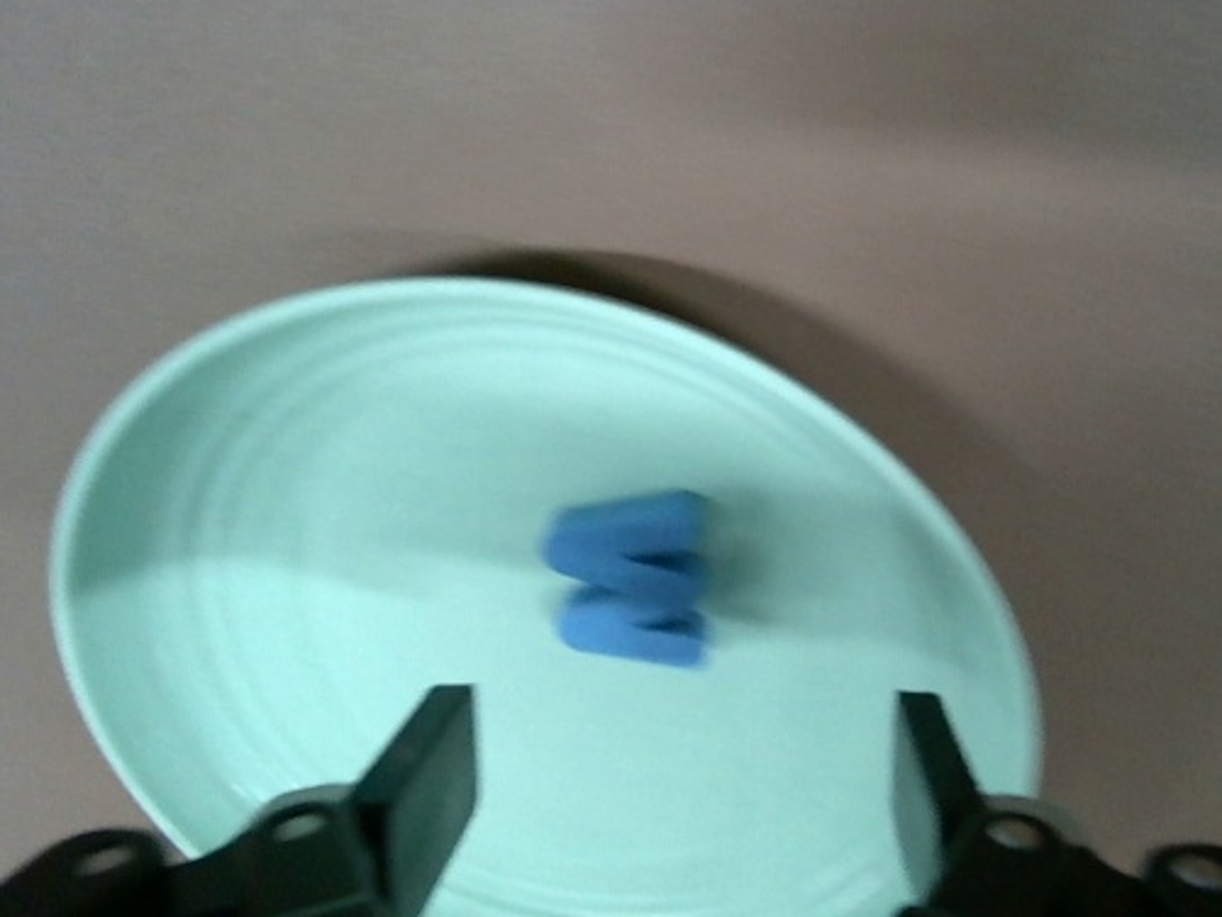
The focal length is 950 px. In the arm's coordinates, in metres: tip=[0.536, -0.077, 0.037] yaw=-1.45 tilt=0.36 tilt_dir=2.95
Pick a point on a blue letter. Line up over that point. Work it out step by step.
Blue letter: pixel (632, 579)
Spot straight below the gripper: (708, 651)
Offset right in the image ≈ -0.014 m
Offset up in the image ≈ 0.016 m
Image right, in the arm's axes = (cos(yaw), sin(yaw)) = (cos(-1.45), sin(-1.45)) = (0.121, -0.993)
Image up, in the arm's axes = (-sin(yaw), cos(yaw)) = (0.993, 0.121)
Move = offset right × image right + offset up × image up = -0.014 × (0.121, -0.993) + 0.016 × (0.993, 0.121) = (0.014, 0.016) m
New position = tip + move = (0.536, -0.077) + (0.014, 0.016) = (0.550, -0.061) m
Length of the move = √(0.014² + 0.016²) = 0.021 m
Lined up to begin with (within 0.02 m)? 0.021 ≥ 0.02, so no
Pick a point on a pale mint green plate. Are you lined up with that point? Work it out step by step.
Pale mint green plate: pixel (250, 513)
Spot straight below the gripper: (708, 651)
Offset right in the image ≈ -0.094 m
Offset up in the image ≈ 0.025 m
Image right, in the arm's axes = (cos(yaw), sin(yaw)) = (cos(-1.45), sin(-1.45)) = (0.121, -0.993)
Image up, in the arm's axes = (-sin(yaw), cos(yaw)) = (0.993, 0.121)
Move = offset right × image right + offset up × image up = -0.094 × (0.121, -0.993) + 0.025 × (0.993, 0.121) = (0.013, 0.096) m
New position = tip + move = (0.536, -0.077) + (0.013, 0.096) = (0.549, 0.019) m
Length of the move = √(0.013² + 0.096²) = 0.097 m
Lined up (within 0.02 m)? 0.097 ≥ 0.02, so no
